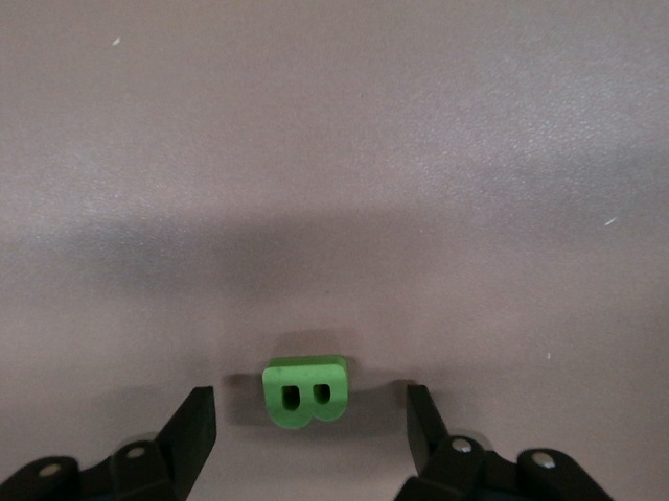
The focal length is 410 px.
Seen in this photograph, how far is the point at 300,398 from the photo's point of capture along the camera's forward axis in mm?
158

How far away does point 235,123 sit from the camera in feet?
0.483

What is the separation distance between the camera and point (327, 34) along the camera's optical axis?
141 millimetres

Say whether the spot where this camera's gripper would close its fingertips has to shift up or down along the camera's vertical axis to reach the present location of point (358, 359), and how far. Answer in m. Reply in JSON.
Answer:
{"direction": "up", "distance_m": 0.019}

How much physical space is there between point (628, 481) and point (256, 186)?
0.180m

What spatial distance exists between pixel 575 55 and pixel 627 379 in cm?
11.8

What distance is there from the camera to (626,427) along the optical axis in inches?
5.93

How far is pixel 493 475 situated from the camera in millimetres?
103

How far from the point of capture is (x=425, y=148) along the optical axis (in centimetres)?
14.4

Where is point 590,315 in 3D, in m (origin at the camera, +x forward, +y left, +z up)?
(0.146, -0.092, -0.023)

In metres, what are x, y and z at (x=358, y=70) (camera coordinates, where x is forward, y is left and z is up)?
(0.142, -0.007, 0.064)

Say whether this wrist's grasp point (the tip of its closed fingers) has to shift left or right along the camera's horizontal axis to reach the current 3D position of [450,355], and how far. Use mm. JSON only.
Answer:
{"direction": "right", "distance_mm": 53}

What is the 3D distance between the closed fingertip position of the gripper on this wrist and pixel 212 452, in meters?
0.046

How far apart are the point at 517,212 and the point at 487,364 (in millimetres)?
58

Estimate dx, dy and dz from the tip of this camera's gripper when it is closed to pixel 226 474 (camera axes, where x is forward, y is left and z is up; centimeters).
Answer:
(0.1, 3.5, -3.2)

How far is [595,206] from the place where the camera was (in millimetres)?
142

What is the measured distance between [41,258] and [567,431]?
0.706 ft

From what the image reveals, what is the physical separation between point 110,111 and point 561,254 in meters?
0.174

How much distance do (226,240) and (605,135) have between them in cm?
14.0

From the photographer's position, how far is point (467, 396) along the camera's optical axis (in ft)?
0.503

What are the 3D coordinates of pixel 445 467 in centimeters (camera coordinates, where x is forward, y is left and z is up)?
(10.0, -2.7, -5.4)

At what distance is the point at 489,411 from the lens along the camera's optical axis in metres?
0.153
